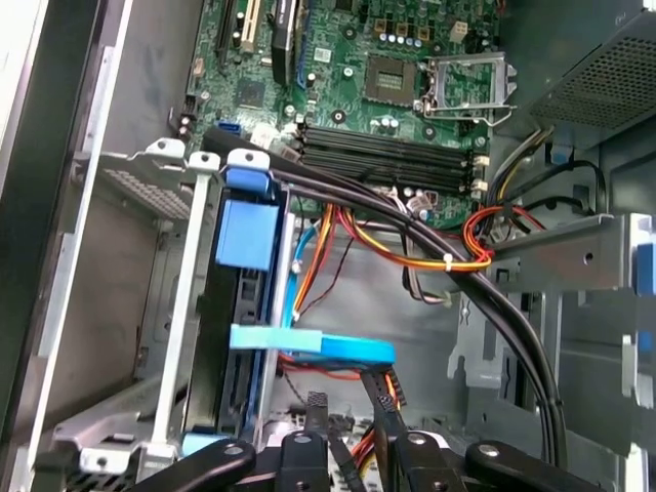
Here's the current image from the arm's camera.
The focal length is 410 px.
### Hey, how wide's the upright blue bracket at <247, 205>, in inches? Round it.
Just about 1 inch.

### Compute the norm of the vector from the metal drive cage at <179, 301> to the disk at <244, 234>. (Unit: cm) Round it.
~4 centimetres

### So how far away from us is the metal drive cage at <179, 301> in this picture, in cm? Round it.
Approximately 16 centimetres.

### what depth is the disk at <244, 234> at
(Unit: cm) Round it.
The disk at <244, 234> sits about 16 centimetres away.

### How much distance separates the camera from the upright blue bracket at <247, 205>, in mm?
Approximately 167 millimetres.

